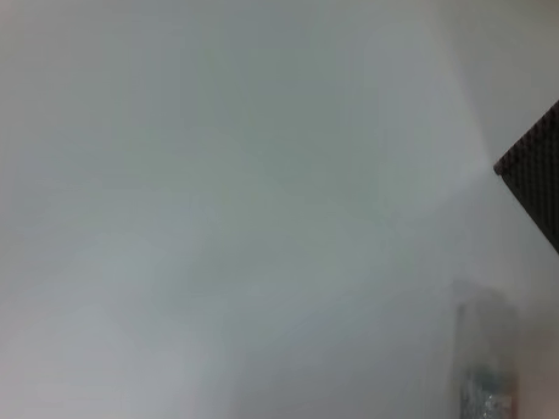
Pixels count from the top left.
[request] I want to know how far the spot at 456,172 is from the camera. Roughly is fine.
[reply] 21 centimetres
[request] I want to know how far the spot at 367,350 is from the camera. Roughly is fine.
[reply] 20 centimetres
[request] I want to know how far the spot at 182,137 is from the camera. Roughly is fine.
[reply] 22 centimetres
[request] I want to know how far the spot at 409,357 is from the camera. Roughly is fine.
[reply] 20 centimetres
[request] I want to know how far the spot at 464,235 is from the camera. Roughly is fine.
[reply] 21 centimetres
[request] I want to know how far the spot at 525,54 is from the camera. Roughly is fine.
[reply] 22 centimetres
